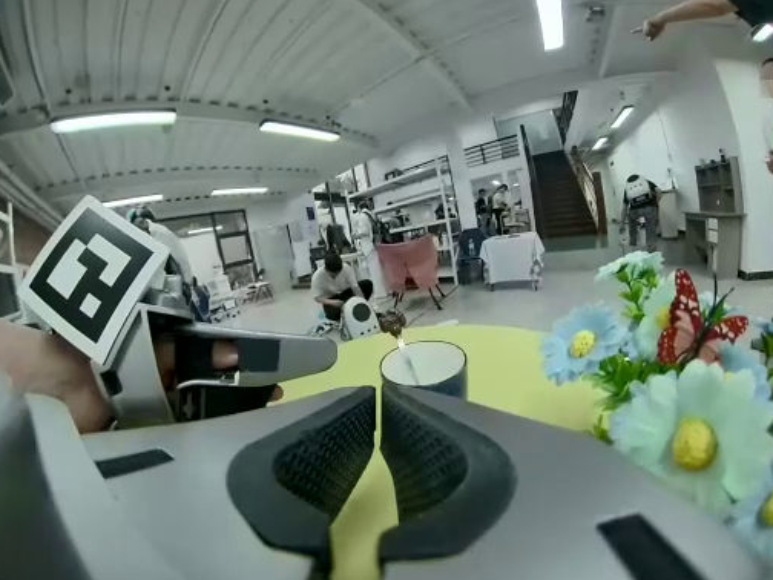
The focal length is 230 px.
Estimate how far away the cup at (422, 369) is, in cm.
20.9
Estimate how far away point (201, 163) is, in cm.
354.1
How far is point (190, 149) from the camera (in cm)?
299.4
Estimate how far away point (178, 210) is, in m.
4.961
